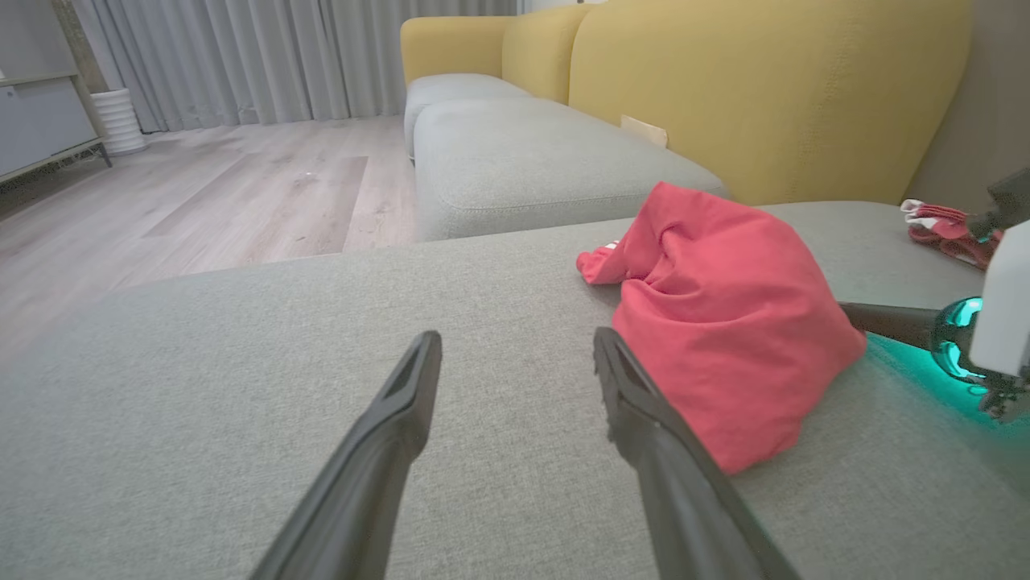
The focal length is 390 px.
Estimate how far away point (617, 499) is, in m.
0.185
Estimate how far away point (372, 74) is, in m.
3.231
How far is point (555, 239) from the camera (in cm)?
42.2
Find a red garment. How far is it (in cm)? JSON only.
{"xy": [731, 323], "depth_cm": 18.9}
